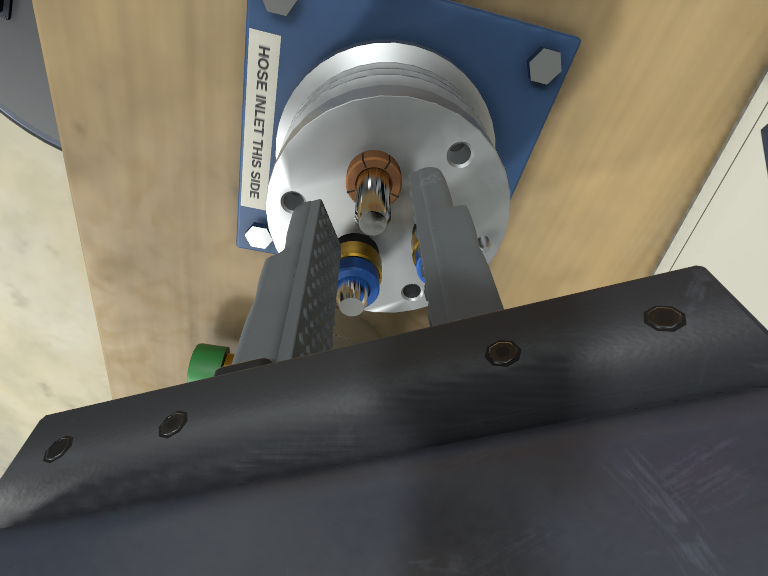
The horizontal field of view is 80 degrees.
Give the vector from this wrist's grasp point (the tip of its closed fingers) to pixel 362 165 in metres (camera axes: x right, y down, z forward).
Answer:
(-0.004, -0.018, 0.010)

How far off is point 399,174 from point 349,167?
0.73 inches

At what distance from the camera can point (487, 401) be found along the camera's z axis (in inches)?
2.23

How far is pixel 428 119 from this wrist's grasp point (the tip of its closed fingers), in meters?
0.040

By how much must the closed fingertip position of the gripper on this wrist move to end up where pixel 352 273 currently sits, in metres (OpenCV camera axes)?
(-0.008, 0.021, 0.018)

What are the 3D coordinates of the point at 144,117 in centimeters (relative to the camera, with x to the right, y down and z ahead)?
(-12.3, -8.7, 23.4)

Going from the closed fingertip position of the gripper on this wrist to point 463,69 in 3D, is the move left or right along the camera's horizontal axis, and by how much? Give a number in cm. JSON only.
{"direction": "right", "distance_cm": 4.1}

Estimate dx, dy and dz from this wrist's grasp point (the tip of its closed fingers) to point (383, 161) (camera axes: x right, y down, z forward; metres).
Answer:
(0.004, -0.019, 0.010)

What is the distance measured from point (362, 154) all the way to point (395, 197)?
0.065 feet

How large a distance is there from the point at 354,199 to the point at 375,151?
0.019 meters

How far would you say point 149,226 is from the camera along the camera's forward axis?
0.273 meters

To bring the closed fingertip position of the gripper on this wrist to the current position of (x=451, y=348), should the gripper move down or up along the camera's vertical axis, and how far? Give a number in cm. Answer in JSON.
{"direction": "down", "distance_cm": 3.5}

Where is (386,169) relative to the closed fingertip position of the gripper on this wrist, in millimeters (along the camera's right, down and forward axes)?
(5, -17, 11)

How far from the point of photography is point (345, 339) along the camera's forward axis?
0.294 metres

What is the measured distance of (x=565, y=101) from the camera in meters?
0.232

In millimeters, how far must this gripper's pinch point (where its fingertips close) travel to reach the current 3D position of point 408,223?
37

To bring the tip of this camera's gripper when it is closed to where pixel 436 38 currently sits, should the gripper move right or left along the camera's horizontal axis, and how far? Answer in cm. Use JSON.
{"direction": "right", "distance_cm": 2.7}

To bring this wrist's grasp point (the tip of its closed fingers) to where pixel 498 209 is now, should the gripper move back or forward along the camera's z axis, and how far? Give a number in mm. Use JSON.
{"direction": "forward", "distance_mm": 31}

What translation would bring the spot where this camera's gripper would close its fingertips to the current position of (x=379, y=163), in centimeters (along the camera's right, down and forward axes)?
(0.2, -1.9, 1.0)

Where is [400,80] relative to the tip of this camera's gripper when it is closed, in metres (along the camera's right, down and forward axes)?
(0.010, -0.055, 0.024)
